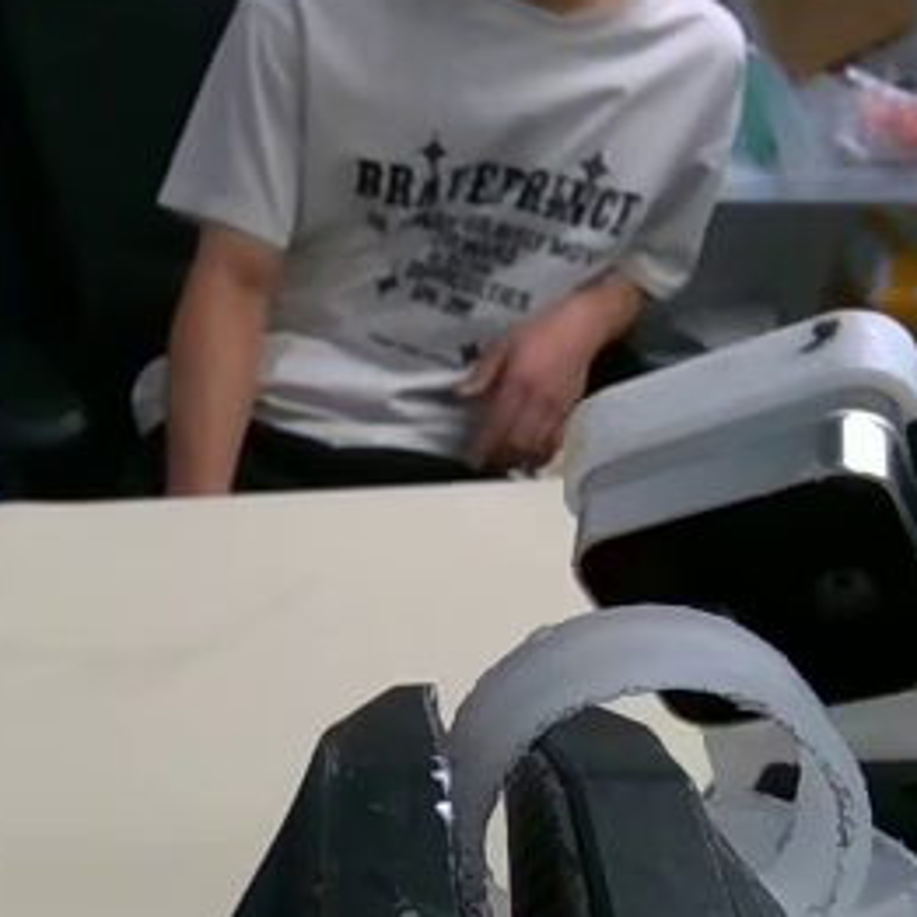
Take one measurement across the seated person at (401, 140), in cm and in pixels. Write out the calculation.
True size ≈ 45.7 cm
Opposite edges: (180, 140), (729, 140)
Size in the image = 729 - 180 = 549 px
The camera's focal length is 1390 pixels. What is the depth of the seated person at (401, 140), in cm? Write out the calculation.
Depth = focal length · true size / size in the image = 1390 · 45.7 / 549 = 115.7 cm
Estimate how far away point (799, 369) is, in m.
0.17
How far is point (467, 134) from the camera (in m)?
1.08
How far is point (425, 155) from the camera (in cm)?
108.9
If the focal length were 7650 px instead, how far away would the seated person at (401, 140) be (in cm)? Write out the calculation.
Depth = focal length · true size / size in the image = 7650 · 45.7 / 549 = 636.8 cm
